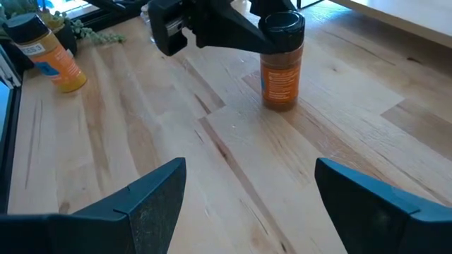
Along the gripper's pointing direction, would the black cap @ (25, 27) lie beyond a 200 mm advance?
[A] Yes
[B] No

[A] Yes

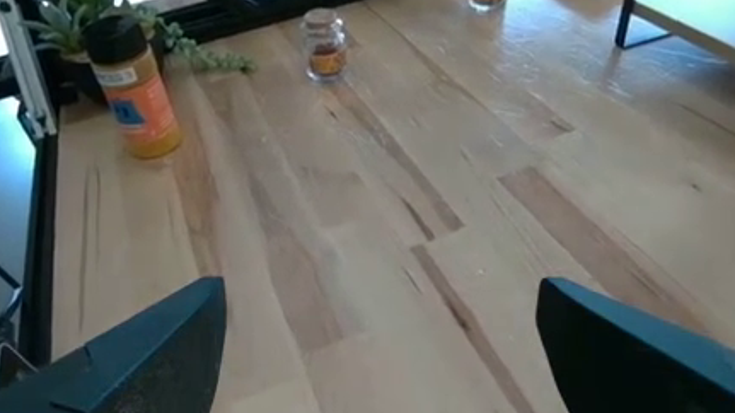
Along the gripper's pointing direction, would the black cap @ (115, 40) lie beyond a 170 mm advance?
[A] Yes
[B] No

[A] Yes

